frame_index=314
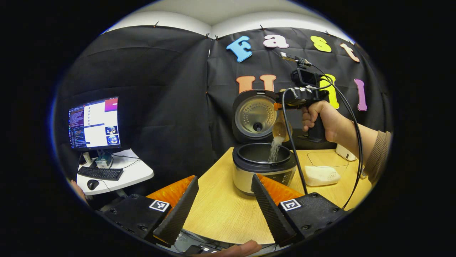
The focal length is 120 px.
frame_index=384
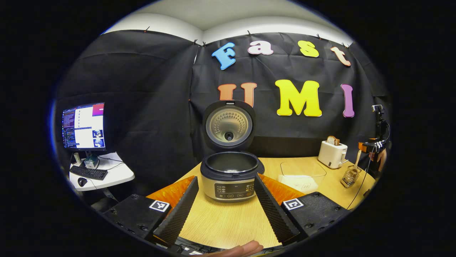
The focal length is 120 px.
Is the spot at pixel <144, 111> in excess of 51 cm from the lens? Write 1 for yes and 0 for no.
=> 1
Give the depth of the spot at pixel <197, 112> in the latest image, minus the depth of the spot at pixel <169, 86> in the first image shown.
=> 19.1 cm
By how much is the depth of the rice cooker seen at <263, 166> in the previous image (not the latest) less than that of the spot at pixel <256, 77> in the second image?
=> 46.2 cm
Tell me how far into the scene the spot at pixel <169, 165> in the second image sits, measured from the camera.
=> About 82.6 cm
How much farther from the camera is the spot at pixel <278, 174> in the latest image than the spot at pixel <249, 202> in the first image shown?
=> 21.3 cm
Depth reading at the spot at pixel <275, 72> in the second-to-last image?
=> About 67.8 cm
